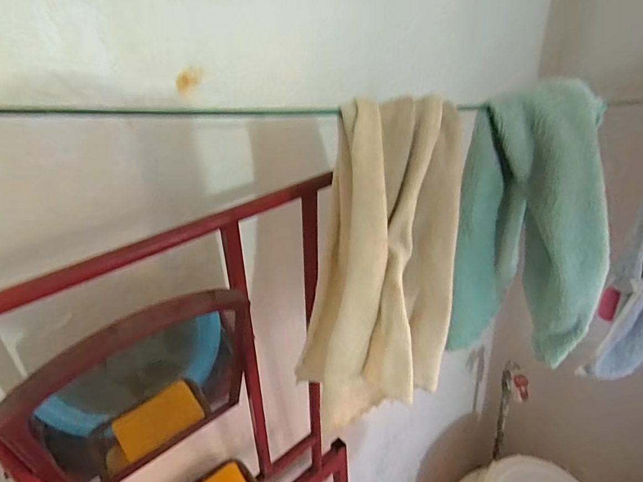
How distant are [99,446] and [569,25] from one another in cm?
111.1

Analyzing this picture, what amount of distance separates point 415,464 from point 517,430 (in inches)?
16.69

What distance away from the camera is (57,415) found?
69.5 cm

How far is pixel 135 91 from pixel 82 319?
217 millimetres

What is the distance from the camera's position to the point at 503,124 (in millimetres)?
316

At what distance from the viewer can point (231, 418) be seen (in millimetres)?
583

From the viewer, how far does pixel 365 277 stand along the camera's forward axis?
0.299m

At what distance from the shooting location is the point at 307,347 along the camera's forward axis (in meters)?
0.376

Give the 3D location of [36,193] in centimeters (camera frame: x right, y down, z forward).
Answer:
(-23.4, -3.9, 34.0)

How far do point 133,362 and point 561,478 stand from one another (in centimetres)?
97.4

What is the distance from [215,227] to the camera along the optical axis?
1.136 ft

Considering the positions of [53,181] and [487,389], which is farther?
[487,389]

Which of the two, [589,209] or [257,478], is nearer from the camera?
[589,209]

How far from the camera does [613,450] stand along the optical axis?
114.3 cm

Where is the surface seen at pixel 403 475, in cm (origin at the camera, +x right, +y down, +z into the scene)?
(21.6, 61.4, 108.4)

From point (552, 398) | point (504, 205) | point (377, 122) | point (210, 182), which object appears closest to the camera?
point (377, 122)

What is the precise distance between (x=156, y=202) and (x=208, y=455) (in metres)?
0.366

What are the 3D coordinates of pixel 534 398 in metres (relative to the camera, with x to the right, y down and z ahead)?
(0.646, 0.479, 1.257)

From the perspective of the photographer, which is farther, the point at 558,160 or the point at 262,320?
the point at 262,320

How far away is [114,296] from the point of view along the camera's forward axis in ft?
1.331

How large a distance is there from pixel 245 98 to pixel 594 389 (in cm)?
120.5

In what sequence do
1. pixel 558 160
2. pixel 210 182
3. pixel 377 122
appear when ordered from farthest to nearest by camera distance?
pixel 210 182, pixel 558 160, pixel 377 122

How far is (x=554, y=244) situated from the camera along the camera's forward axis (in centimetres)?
33.4
